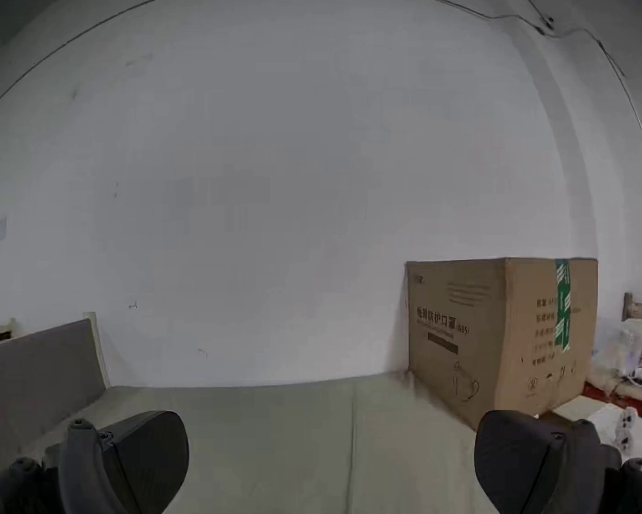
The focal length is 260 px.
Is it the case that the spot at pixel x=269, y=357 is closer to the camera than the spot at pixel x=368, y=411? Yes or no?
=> no
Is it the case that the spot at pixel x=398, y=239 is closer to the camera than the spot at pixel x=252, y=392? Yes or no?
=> no
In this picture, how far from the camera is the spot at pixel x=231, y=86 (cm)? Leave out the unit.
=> 106.3
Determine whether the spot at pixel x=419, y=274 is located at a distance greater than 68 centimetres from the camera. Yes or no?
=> yes
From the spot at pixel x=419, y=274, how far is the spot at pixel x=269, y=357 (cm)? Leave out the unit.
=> 71.9
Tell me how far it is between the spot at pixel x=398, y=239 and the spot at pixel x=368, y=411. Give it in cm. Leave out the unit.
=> 72.1
